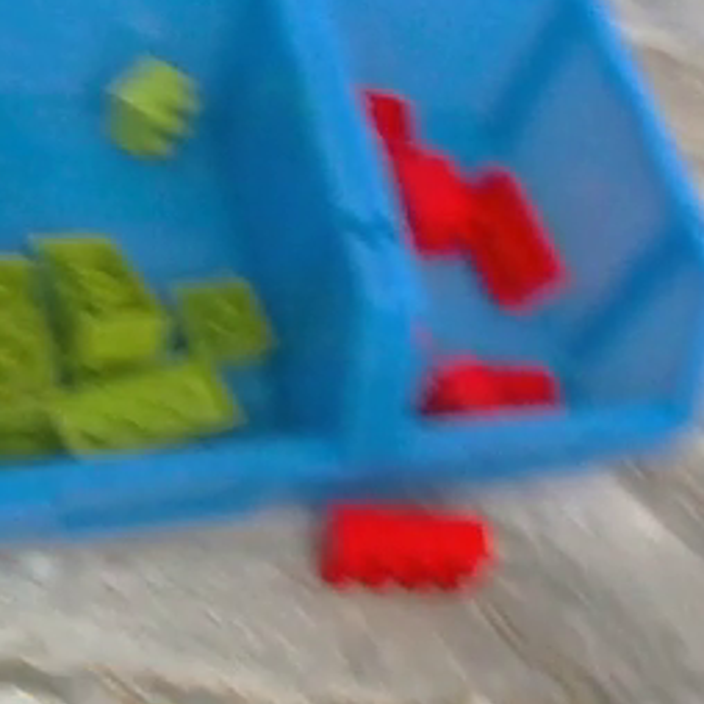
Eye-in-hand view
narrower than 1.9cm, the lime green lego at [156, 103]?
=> no
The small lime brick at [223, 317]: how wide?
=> around 3cm
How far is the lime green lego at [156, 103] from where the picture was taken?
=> around 48cm
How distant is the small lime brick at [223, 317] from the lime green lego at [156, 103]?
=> around 11cm
